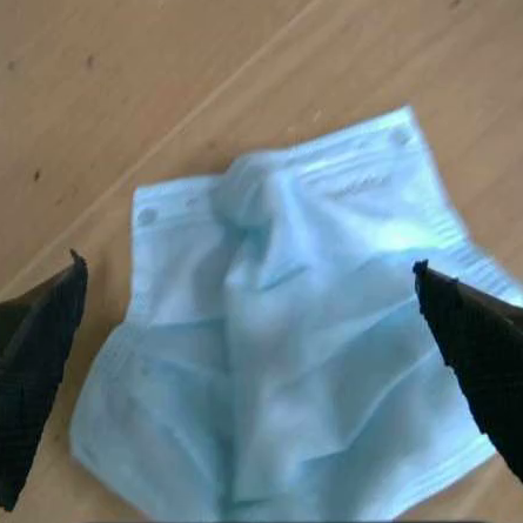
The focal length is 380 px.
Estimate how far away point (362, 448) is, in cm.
11.9
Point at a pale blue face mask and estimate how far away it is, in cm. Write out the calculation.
Pixel: (296, 348)
Opposite edges: (75, 408), (514, 279)
Apparent span = sqrt((514 - 75)^2 + (408 - 279)^2) = 458 px
Actual span: about 15.6 cm
Distance from the camera = focal length * actual span / apparent span = 380 * 15.6 / 458 = 12.9 cm
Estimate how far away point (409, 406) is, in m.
0.119
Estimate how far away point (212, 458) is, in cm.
12.4
